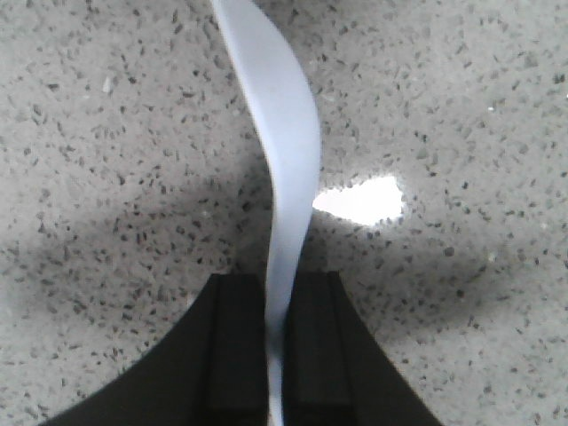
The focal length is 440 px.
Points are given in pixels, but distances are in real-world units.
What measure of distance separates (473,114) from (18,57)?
13.4cm

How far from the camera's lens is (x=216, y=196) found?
0.13m

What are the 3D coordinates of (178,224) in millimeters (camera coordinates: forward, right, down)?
(135, -29, 9)

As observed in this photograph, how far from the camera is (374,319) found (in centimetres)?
14.1

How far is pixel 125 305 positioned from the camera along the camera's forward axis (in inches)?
5.47

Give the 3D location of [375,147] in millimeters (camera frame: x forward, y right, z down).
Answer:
(133, 31, -14)

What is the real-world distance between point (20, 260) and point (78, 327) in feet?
0.09

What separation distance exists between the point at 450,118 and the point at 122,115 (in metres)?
0.10

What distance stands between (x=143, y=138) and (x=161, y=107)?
0.01m

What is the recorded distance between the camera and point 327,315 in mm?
95

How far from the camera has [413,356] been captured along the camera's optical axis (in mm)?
144

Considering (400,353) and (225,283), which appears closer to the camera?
(225,283)

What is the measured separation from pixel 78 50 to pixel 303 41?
65 millimetres

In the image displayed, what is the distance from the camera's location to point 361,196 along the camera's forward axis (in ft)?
0.44

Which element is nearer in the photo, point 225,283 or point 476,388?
point 225,283

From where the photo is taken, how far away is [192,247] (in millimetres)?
136

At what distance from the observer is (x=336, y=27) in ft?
0.42

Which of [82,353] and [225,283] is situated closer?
[225,283]

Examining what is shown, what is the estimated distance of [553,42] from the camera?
129 millimetres

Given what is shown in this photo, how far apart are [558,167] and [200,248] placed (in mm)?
113

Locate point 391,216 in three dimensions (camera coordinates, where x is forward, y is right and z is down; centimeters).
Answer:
(13.6, 3.7, 0.6)
